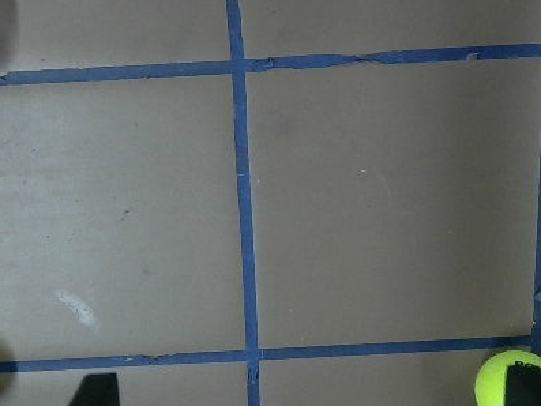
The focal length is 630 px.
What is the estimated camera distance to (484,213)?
50.3 centimetres

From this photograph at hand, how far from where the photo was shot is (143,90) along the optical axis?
0.472 m

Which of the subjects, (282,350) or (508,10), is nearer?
(508,10)

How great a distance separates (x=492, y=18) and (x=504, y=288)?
0.710 ft

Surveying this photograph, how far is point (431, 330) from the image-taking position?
0.530 metres

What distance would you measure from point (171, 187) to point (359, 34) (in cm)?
18.6

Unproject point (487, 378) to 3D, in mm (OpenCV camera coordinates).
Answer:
(169, 136, 506)

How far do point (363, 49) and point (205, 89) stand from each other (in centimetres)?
12.3

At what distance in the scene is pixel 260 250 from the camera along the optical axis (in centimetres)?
50.8

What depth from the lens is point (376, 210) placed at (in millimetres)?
501

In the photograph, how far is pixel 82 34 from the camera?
46.0cm

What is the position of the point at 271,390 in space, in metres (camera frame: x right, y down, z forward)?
(0.001, 0.156, 0.542)

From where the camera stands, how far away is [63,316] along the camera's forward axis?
1.710ft

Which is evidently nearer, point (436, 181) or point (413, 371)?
point (436, 181)

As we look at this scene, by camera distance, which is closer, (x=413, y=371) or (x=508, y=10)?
(x=508, y=10)

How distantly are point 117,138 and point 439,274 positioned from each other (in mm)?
278

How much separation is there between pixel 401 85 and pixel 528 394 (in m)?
0.363

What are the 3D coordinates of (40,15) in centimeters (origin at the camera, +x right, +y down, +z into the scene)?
(-17.1, -13.9, 45.6)

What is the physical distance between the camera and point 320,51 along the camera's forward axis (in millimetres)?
466

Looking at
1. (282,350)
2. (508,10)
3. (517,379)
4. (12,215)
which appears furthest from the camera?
(282,350)

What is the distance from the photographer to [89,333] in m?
0.526

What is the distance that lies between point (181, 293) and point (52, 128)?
166 millimetres

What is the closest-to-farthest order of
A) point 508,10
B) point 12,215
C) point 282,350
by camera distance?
point 508,10, point 12,215, point 282,350
